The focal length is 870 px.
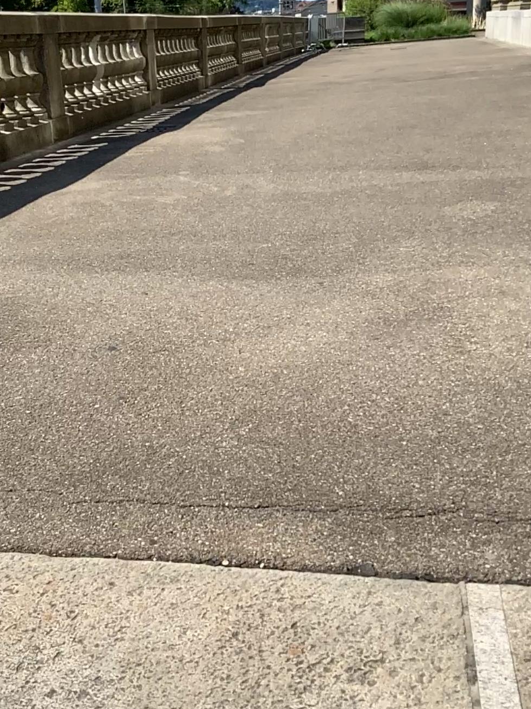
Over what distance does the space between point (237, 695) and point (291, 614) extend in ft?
0.64

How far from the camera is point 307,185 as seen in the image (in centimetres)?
489

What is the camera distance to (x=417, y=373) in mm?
2365

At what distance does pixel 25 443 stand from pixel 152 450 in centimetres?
31

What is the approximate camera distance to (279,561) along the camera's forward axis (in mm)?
1569

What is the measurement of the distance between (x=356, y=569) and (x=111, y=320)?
1.56 m

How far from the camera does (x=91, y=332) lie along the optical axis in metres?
2.76

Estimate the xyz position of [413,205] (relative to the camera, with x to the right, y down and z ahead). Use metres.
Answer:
(0.73, -0.73, 4.27)

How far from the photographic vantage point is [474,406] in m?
2.15

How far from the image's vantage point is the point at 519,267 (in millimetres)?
3218

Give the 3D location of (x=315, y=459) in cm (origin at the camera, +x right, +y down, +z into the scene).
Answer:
(11, 23, 193)

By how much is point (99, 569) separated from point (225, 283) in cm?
177

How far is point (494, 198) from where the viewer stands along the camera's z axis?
4.31 m

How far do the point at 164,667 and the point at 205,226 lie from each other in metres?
2.97

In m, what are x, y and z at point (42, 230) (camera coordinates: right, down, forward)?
(-1.10, -0.61, 4.19)

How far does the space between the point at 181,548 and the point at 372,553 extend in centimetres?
35

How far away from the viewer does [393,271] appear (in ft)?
10.7

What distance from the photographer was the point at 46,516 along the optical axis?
1729 millimetres
